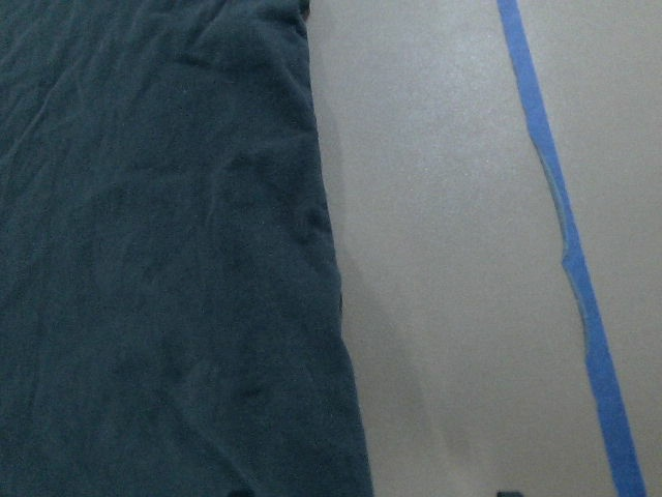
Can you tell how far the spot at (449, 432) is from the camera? 18.8 cm
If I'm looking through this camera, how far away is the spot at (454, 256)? 21.2 cm
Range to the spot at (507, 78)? 23.9 cm
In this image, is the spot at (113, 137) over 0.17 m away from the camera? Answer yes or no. yes
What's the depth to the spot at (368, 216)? 22.8 cm
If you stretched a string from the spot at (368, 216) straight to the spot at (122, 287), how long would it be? 12.8 cm
